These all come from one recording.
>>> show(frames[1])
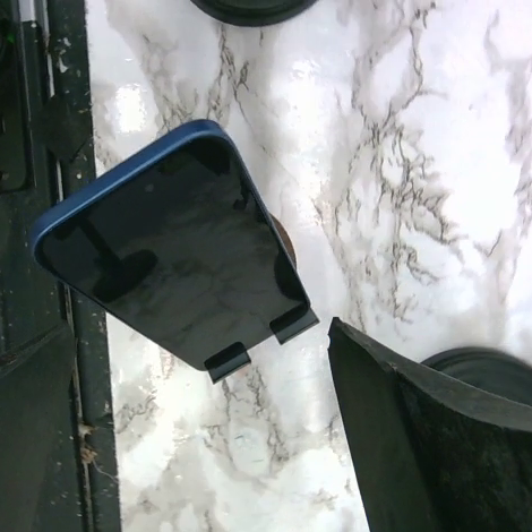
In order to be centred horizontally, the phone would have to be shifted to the right.
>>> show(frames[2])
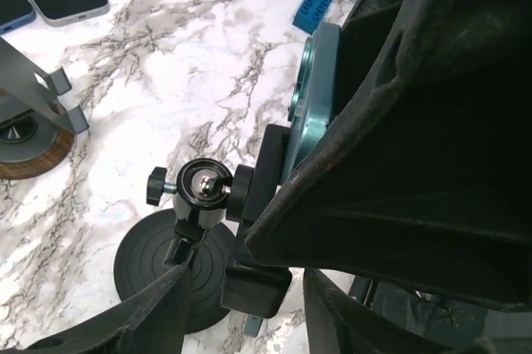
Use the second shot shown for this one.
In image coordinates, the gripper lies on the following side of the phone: right.
